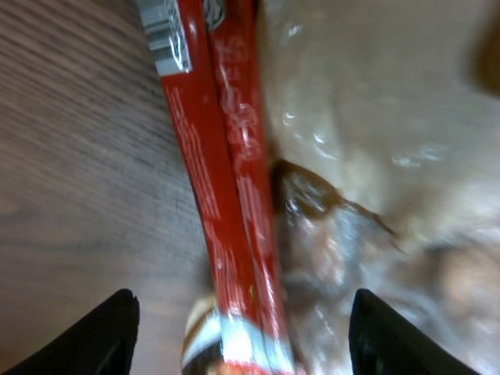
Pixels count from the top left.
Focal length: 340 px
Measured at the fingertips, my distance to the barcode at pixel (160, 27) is 75 millimetres.
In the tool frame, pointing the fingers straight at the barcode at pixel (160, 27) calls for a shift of 18 millimetres left and 71 millimetres up.
